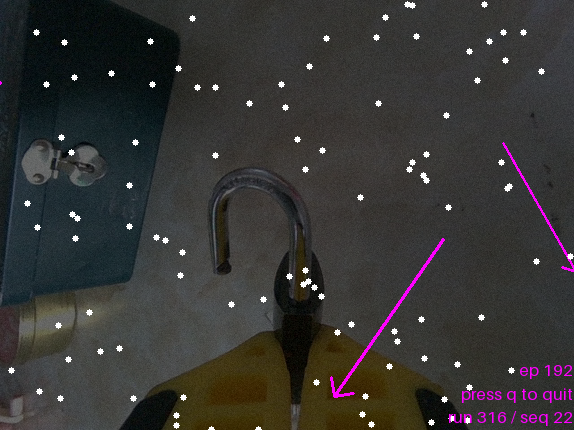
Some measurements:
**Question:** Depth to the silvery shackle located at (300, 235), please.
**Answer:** Roughly 8.2 cm

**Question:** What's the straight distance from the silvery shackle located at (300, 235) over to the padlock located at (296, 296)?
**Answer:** Roughly 1.6 cm

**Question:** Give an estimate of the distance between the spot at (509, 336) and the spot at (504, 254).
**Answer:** Roughly 2.5 cm

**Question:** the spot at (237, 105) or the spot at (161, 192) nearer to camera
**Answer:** The spot at (237, 105)

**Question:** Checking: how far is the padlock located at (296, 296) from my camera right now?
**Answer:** Roughly 8.6 cm

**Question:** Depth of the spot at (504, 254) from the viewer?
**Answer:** Roughly 10.9 cm

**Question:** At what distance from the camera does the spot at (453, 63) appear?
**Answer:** Roughly 11.7 cm

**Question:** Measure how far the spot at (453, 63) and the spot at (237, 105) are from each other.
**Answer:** Roughly 10.2 cm

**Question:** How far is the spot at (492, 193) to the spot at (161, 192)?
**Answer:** Roughly 18.0 cm

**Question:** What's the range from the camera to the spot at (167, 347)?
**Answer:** Roughly 21.8 cm

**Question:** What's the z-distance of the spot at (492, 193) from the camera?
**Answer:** Roughly 11.0 cm

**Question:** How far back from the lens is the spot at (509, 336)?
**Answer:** Roughly 10.8 cm

